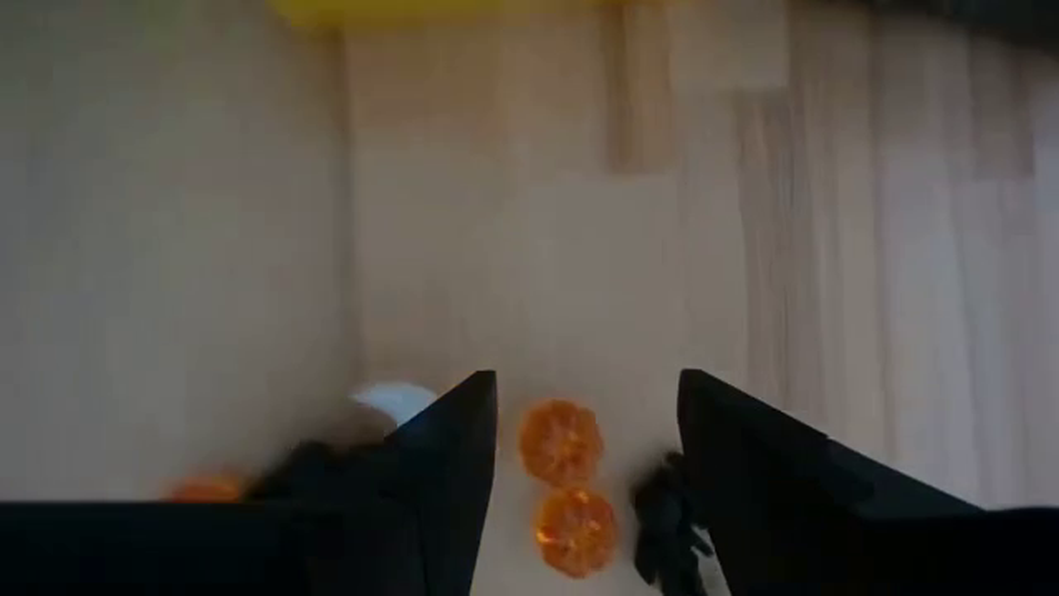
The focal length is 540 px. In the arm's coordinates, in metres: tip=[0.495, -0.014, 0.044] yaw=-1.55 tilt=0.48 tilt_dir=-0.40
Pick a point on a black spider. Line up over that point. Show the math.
Black spider: pixel (667, 543)
Spot straight below the gripper: (538, 376)
Error right in the image ≈ 0.037 m
Error up in the image ≈ -0.047 m
Image right, in the arm's axes = (cos(yaw), sin(yaw)) = (cos(-1.55), sin(-1.55)) = (0.021, -1.000)
Image up, in the arm's axes = (-sin(yaw), cos(yaw)) = (1.000, 0.021)
Move = error right × image right + error up × image up = 0.037 × (0.021, -1.000) + (-0.047) × (1.000, 0.021) = (-0.046, -0.038) m
New position = tip + move = (0.495, -0.014) + (-0.046, -0.038) = (0.449, -0.052) m
Distance to move = √((-0.046)² + (-0.038)²) = 0.060 m
Lined up before moving (within 0.02 m)? 0.060 ≥ 0.02, so no
